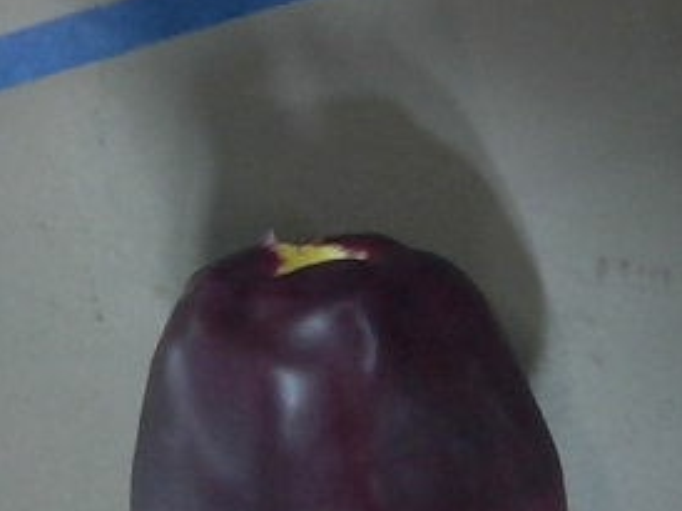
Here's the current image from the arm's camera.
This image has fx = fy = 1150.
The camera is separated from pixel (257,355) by 18 cm.
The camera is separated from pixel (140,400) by 24 cm.
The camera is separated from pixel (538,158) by 22 cm.
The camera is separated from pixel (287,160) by 22 cm.
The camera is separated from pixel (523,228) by 22 cm.
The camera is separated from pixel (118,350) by 24 cm.
